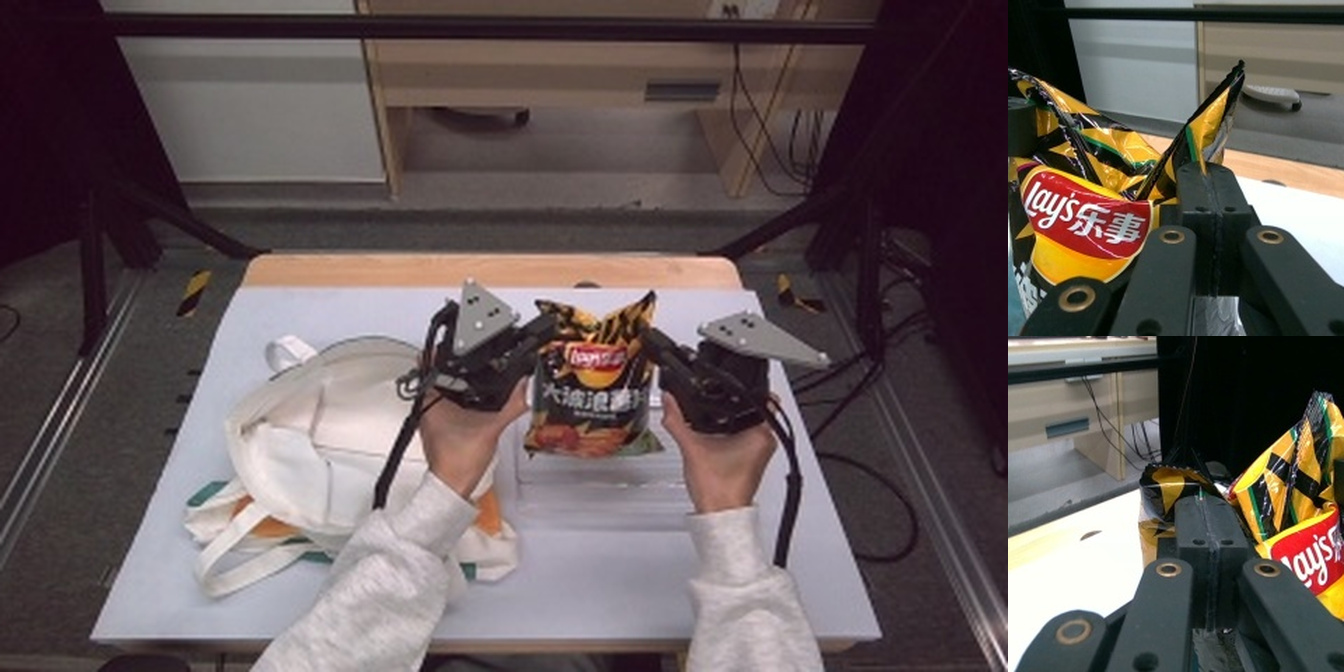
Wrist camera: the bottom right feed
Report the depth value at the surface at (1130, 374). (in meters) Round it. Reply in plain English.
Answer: The surface at (1130, 374) sits about 1.5 m away.
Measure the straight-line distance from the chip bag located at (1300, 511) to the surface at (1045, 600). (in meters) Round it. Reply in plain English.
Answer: 0.3 m
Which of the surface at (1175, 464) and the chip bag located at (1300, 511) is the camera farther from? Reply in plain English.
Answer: It's the surface at (1175, 464).
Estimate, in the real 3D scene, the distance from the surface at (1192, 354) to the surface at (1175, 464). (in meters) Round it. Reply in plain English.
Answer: I get 0.5 m.
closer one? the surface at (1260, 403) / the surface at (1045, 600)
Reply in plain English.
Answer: The surface at (1045, 600) is closer to the camera.
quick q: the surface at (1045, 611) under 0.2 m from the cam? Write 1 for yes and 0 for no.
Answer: 0
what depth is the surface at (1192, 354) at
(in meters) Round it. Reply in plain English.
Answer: Somewhere near 1.2 m.
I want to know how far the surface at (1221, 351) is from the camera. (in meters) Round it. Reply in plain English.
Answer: It's about 1.3 m away.
